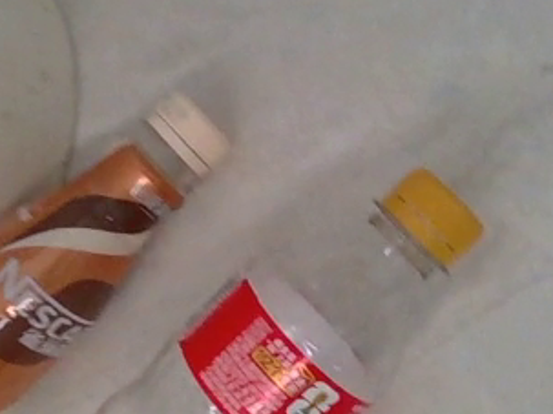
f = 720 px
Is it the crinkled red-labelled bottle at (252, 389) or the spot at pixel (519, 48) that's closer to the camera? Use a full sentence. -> The nearer to the camera, of the crinkled red-labelled bottle at (252, 389) and the spot at pixel (519, 48), is the crinkled red-labelled bottle at (252, 389).
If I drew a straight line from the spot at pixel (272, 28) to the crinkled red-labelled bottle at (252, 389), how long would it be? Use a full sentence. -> The direct distance between the spot at pixel (272, 28) and the crinkled red-labelled bottle at (252, 389) works out to 15.7 centimetres.
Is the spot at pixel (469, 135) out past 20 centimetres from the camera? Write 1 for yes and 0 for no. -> 1
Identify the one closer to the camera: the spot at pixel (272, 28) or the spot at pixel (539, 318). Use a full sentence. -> Of the spot at pixel (539, 318) and the spot at pixel (272, 28), the one nearer the lens is the spot at pixel (539, 318).
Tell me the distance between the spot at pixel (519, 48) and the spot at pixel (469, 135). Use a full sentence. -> Between the spot at pixel (519, 48) and the spot at pixel (469, 135), the distance is 3.4 centimetres.
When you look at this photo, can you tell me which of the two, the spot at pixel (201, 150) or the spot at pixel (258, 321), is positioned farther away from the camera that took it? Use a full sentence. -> Of the pair the spot at pixel (201, 150) and the spot at pixel (258, 321), the one farther out is the spot at pixel (201, 150).
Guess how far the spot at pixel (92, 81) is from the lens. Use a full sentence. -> The range from the camera to the spot at pixel (92, 81) is 33.2 centimetres.
